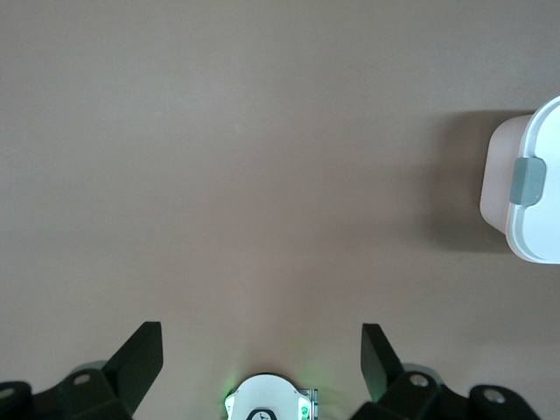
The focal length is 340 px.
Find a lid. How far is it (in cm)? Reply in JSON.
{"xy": [534, 216], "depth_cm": 47.0}
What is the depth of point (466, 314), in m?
0.68
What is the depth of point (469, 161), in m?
0.61
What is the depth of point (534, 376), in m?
0.71
